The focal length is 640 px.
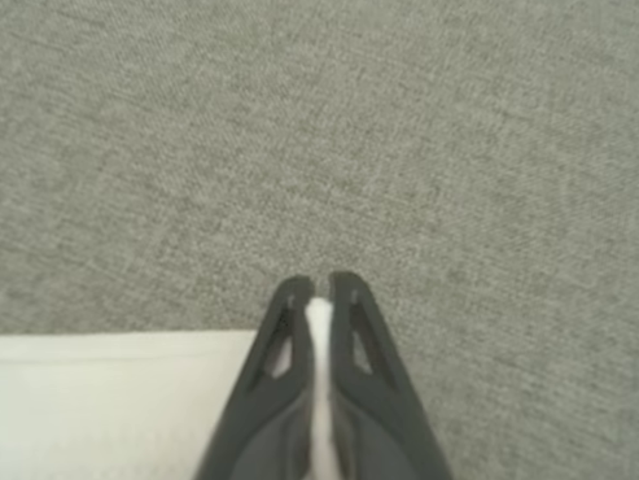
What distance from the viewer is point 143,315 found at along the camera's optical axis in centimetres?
11.1

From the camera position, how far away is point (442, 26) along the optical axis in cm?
15.6

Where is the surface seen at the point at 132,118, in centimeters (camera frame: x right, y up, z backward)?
(-3.9, 2.5, -13.0)

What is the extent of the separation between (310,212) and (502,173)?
0.139 feet

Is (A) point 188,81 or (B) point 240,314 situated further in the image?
(A) point 188,81

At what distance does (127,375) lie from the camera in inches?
4.13

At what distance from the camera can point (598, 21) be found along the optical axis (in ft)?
0.542

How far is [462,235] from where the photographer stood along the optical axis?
0.127 m

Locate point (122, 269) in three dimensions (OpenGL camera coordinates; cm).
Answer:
(-3.6, -0.5, -11.4)

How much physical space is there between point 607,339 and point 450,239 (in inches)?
1.35

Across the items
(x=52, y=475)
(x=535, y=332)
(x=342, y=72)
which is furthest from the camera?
(x=342, y=72)

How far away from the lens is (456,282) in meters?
0.122

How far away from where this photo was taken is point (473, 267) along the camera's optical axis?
12.4 centimetres

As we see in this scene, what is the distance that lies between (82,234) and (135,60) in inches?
1.73

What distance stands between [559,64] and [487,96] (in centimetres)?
2.3

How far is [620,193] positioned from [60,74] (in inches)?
4.79

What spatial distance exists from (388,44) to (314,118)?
0.030m

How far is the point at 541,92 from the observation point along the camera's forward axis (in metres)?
0.149

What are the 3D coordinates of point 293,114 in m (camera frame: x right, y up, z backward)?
(-0.006, 0.027, -0.136)

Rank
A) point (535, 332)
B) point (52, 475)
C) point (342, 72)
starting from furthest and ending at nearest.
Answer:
point (342, 72) → point (535, 332) → point (52, 475)

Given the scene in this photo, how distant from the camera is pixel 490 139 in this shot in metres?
0.140

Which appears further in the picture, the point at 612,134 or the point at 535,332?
the point at 612,134

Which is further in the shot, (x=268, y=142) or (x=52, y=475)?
(x=268, y=142)
